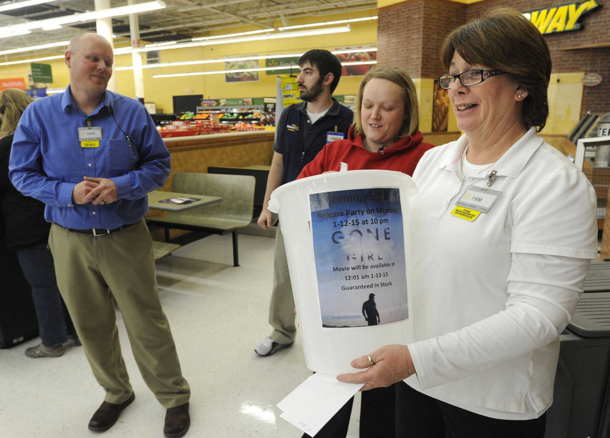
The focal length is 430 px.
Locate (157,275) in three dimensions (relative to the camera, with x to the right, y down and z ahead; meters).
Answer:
(-1.40, 0.54, 4.07)

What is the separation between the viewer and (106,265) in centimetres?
186

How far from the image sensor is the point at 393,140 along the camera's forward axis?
62.4 inches

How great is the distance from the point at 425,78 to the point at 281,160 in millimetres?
9742

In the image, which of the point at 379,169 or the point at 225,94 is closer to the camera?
the point at 379,169

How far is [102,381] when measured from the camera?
208cm

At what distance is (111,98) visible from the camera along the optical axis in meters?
1.91

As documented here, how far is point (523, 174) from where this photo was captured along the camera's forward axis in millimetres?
847

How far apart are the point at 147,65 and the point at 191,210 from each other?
55.0ft

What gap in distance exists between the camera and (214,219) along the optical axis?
15.1ft

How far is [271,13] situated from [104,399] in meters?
17.2

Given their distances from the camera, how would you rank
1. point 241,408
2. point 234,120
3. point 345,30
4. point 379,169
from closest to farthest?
1. point 379,169
2. point 241,408
3. point 345,30
4. point 234,120

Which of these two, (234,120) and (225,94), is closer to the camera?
(234,120)

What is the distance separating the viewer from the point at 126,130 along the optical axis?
6.19 ft

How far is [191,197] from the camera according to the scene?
4.16 metres

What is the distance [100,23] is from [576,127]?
1135cm

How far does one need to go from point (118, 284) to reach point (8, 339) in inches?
56.9

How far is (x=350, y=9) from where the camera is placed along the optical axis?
1659cm

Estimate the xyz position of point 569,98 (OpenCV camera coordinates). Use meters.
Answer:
(6.12, -2.80, 9.97)

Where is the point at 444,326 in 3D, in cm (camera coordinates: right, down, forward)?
(30, 23, 93)

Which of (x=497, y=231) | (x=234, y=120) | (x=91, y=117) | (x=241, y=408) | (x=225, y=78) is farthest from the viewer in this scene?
(x=225, y=78)

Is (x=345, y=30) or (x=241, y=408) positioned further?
(x=345, y=30)

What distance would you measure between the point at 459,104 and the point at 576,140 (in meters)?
7.89
